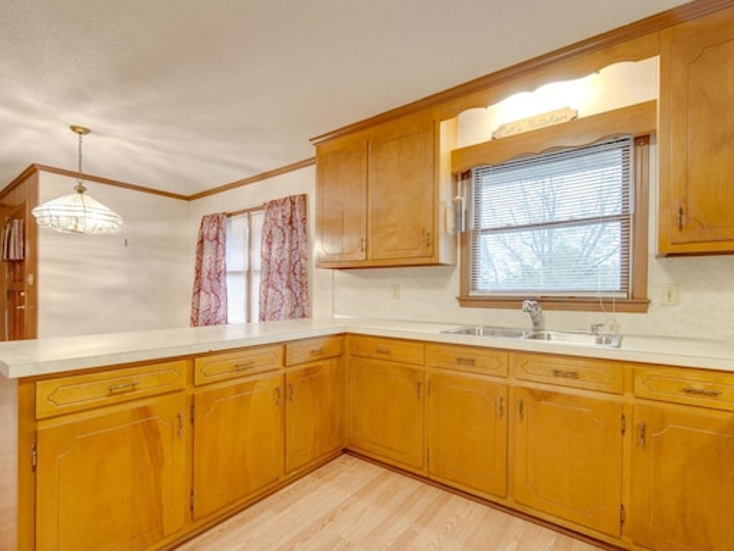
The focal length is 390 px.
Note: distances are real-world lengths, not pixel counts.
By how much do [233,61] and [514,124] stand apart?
176cm

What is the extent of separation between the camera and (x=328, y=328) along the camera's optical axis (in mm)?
2572

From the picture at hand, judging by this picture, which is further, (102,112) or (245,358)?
(102,112)

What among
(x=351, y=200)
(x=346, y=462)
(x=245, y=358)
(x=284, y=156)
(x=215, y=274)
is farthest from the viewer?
(x=215, y=274)

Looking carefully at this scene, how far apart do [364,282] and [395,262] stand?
0.67 metres

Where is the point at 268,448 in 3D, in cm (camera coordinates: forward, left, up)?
(213, 56, -98)

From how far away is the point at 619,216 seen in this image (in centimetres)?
236

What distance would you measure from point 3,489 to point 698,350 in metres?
2.83

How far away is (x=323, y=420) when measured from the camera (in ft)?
8.30

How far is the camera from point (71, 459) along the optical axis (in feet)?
4.37

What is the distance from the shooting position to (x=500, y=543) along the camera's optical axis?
1.81m

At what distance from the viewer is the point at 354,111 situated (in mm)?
2858

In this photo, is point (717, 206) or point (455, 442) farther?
point (455, 442)

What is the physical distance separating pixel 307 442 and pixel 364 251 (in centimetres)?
140

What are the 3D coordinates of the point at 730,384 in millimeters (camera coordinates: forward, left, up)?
(1553, -1378, -422)

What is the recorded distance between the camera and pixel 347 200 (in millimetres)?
3090

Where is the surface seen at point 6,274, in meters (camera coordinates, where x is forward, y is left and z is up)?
(5.20, 5.04, 0.01)

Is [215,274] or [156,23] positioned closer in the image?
[156,23]

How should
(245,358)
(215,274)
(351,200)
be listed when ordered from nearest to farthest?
1. (245,358)
2. (351,200)
3. (215,274)

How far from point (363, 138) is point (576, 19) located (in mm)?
1473

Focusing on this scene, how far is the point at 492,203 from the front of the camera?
282 cm

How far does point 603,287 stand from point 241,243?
377 cm

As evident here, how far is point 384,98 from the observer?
2.69 metres
